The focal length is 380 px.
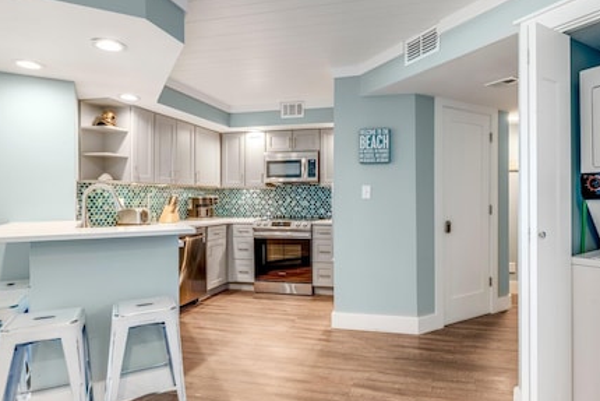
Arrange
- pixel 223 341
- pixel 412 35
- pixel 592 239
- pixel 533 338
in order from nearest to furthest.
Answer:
pixel 533 338 → pixel 592 239 → pixel 412 35 → pixel 223 341

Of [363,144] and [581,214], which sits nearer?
[581,214]

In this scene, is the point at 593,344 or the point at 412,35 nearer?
the point at 593,344

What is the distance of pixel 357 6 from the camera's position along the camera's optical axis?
7.76ft

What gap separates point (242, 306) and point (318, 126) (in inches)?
93.2

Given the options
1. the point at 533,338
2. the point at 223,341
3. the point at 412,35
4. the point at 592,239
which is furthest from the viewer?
the point at 223,341

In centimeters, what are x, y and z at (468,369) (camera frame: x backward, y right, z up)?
(-254, 117, -117)

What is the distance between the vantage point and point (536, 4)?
187 cm

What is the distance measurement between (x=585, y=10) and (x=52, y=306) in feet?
10.0

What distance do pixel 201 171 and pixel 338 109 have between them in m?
2.30

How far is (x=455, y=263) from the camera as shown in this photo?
11.5ft

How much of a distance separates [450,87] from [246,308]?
9.92 ft

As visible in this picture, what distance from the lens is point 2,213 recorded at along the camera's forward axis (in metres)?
3.01

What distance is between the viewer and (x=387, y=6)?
235 centimetres

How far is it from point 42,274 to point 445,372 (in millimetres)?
2494

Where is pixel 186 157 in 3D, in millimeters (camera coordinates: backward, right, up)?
(-4889, -1357, 528)

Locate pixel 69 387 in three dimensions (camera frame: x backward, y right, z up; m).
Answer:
(-2.19, -1.20, -0.99)

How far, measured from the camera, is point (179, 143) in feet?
15.6

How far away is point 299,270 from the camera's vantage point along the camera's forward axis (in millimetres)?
4936

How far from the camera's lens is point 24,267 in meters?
3.03

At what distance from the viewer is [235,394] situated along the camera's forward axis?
2.38m

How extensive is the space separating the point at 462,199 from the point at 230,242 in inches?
116

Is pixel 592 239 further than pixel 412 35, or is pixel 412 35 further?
pixel 412 35
